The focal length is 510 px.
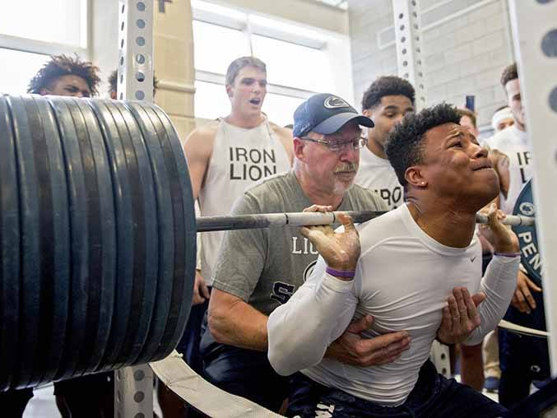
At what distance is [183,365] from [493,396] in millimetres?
1815

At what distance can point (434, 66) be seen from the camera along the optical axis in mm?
5189

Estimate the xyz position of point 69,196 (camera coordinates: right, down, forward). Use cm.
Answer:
(-31, -2, 76)

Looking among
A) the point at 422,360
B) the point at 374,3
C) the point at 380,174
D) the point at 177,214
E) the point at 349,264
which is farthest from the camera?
the point at 374,3

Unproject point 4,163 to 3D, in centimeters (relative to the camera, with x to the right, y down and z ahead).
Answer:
(-39, -6, 73)

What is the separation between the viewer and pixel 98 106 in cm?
89

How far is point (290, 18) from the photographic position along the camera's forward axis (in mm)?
5753

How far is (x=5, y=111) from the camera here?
2.56 feet

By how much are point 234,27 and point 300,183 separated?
14.8ft

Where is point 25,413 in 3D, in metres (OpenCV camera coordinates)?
(-1.20, 0.97, 2.44)

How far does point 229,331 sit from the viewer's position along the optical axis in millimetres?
1275

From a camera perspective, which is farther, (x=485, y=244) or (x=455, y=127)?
(x=485, y=244)

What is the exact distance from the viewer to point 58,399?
1.78m

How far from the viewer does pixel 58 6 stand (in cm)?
449

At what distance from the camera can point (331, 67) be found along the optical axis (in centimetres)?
635

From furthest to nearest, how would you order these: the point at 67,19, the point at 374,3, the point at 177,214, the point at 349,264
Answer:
the point at 374,3 → the point at 67,19 → the point at 349,264 → the point at 177,214

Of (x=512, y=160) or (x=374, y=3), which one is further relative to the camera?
(x=374, y=3)

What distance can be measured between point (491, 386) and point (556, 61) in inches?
99.7

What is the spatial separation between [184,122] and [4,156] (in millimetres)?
2450

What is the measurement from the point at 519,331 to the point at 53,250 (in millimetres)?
1492

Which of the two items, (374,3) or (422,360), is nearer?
(422,360)

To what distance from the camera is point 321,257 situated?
3.80ft

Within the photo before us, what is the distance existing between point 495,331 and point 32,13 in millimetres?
4303
